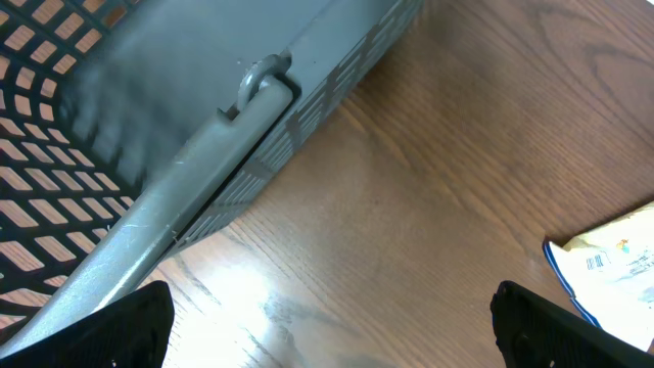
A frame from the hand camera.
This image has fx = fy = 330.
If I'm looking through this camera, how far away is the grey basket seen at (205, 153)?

about 5.5 in

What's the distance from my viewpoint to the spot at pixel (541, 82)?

about 15.4 in

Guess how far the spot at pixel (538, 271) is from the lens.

about 14.7 in

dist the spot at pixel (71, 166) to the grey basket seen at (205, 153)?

about 11.0 in

